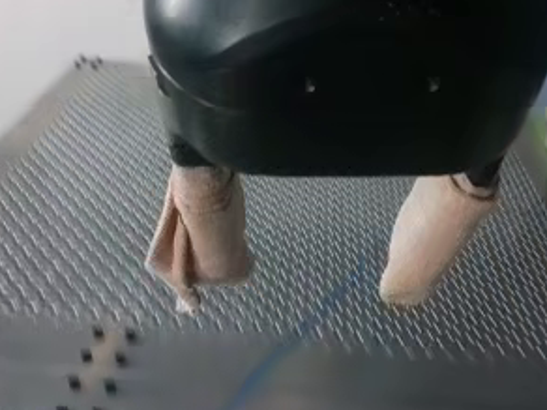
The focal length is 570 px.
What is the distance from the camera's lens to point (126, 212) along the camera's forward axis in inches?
27.56

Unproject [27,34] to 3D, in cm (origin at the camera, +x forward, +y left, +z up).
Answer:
(147.0, 61.6, 42.6)

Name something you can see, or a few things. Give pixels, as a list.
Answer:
- cable (326,311)

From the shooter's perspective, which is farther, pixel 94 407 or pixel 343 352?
pixel 343 352

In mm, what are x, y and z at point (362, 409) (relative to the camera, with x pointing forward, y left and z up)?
(484, -77, -177)

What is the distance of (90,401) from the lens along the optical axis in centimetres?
47.6

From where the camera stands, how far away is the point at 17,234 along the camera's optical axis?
0.652 metres

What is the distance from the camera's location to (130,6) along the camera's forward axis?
1.428 meters

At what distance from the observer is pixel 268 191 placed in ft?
2.482

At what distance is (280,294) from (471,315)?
0.659ft

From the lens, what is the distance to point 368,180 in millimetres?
793

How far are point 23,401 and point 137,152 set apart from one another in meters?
0.421

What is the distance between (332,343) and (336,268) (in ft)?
0.365

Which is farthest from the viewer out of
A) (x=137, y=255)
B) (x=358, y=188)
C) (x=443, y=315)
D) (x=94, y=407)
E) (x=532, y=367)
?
(x=358, y=188)

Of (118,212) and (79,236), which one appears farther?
(118,212)

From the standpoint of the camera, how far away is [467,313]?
58.9 cm

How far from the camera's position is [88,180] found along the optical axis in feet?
2.469

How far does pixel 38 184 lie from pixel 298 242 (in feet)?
1.130
